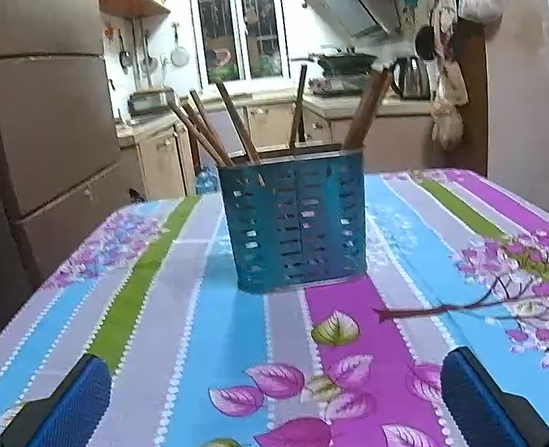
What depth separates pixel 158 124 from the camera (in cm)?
204.6

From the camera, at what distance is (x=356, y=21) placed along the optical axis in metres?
2.366

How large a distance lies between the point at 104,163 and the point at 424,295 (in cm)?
103.5

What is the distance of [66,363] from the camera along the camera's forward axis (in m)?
0.342

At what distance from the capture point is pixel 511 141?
138.4 centimetres

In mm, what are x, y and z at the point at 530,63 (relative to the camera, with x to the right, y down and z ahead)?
(1007, -649, 1280)

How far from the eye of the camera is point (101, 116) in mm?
1125

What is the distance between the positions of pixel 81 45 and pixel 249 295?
0.976 meters

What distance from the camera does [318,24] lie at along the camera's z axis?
3.205m

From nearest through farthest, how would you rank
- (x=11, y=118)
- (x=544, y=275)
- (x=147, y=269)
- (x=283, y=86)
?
(x=544, y=275) → (x=147, y=269) → (x=11, y=118) → (x=283, y=86)

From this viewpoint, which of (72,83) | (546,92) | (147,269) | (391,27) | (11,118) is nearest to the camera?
(147,269)

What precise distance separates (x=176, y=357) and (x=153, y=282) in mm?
161

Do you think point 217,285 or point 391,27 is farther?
point 391,27

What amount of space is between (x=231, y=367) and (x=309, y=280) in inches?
5.82

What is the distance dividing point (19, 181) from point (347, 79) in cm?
182.1

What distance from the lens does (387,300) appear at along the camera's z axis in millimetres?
389

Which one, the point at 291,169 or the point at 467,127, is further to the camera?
the point at 467,127

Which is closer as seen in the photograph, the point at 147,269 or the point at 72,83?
the point at 147,269

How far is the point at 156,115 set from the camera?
2.730 metres

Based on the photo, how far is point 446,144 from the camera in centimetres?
149.7

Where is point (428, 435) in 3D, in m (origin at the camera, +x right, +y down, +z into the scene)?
(0.102, 0.139, 0.227)

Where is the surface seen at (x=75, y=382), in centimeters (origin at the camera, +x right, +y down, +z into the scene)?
(-5.1, 3.9, 8.8)

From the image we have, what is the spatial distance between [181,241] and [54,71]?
641 millimetres
